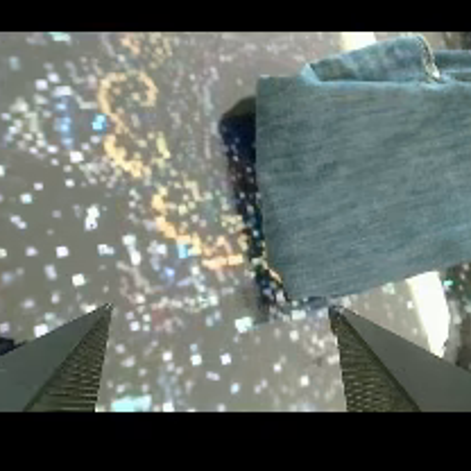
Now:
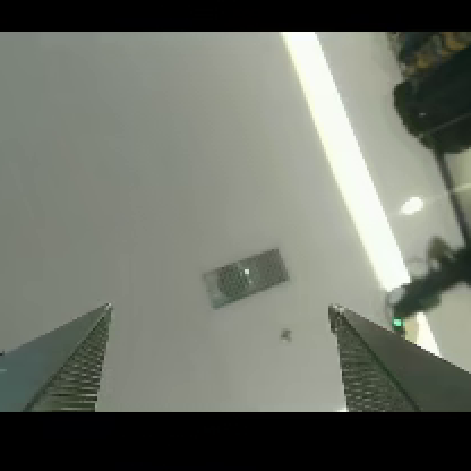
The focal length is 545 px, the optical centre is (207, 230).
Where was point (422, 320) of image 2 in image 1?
out of view
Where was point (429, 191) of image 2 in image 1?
out of view
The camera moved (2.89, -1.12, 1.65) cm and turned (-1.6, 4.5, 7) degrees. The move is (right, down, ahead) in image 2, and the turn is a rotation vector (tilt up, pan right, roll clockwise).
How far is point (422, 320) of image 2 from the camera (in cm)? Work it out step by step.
Match in image 1: out of view, so can't triangulate
Estimated depth ≈ 56.6 cm
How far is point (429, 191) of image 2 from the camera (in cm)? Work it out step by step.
Match in image 1: out of view, so can't triangulate
Estimated depth ≈ 61.2 cm
